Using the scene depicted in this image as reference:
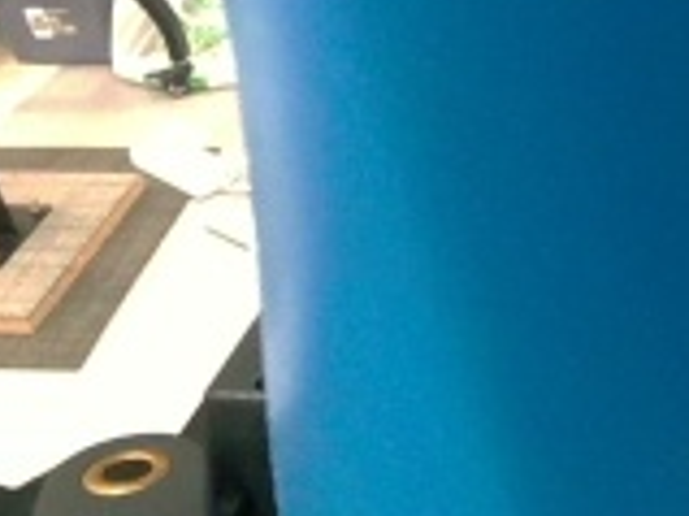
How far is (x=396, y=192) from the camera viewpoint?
48 millimetres

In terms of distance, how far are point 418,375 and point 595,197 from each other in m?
0.015

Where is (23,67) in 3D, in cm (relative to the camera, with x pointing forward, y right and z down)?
(268.4, -82.1, -50.5)

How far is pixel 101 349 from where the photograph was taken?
5.313 feet

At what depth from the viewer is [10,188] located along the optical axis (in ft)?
6.851

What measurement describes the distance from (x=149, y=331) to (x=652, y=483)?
5.349 feet

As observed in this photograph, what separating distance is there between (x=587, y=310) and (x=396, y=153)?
0.012 metres

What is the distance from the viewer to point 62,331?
1.679 metres

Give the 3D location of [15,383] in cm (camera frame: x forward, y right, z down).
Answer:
(159.1, -49.7, 19.5)

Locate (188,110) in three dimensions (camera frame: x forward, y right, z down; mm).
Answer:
(2312, -349, -346)

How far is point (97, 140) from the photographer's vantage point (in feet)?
7.310

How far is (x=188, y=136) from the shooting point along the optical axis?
2194 mm

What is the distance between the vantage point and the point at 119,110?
236.5 cm

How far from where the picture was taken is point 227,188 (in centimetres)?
197.8

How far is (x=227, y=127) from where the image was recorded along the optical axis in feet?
7.188
